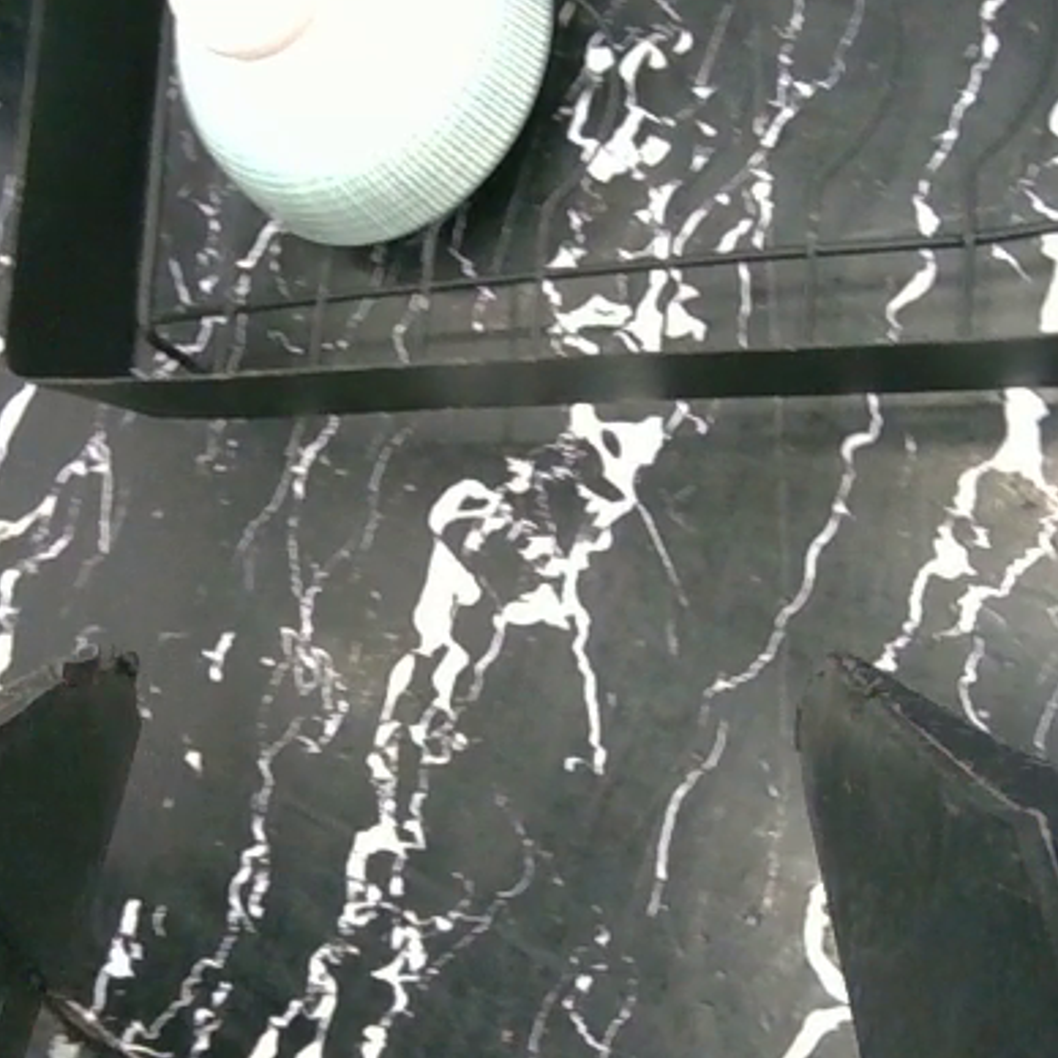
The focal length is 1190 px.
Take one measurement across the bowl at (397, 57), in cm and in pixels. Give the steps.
Actual span ≈ 9.8 cm
Edge pixels: (175, 57), (546, 57)
Apparent span = 546 - 175 = 371 px
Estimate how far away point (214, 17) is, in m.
0.293
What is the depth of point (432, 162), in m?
0.308
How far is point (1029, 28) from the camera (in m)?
0.285
